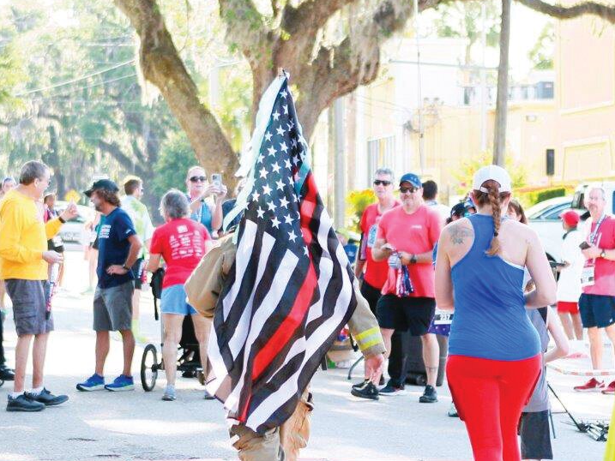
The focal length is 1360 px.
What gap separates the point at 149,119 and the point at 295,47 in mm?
59640

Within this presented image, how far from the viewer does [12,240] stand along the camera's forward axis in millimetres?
10712

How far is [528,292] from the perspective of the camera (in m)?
6.65

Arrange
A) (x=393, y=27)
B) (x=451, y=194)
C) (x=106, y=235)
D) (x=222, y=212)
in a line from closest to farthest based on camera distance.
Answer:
(x=106, y=235) → (x=222, y=212) → (x=393, y=27) → (x=451, y=194)

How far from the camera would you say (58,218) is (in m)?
13.6

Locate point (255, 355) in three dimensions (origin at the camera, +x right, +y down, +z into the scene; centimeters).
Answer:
(-26, 61, 668)

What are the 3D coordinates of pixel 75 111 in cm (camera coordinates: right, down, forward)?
(-1311, -670, 7627)

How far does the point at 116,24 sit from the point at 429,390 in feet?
221

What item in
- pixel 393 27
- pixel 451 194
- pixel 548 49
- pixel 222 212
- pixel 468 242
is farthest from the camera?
pixel 548 49

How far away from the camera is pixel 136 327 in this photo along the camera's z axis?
12.7 meters

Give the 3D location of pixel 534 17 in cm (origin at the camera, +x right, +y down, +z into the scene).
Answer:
(897, -842, 5376)

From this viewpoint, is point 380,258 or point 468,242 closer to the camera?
point 468,242

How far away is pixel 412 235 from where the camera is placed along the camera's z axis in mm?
11740

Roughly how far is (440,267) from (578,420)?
4632 millimetres

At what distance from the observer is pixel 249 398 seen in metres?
6.63

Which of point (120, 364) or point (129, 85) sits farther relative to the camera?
point (129, 85)

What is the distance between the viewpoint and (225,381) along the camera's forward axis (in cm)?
674

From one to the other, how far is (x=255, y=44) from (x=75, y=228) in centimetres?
2994

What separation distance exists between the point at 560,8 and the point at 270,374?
16611 millimetres

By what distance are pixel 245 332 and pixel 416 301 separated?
529cm

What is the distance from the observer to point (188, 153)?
7498 centimetres

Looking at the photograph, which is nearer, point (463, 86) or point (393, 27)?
point (393, 27)

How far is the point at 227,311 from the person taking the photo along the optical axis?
673cm
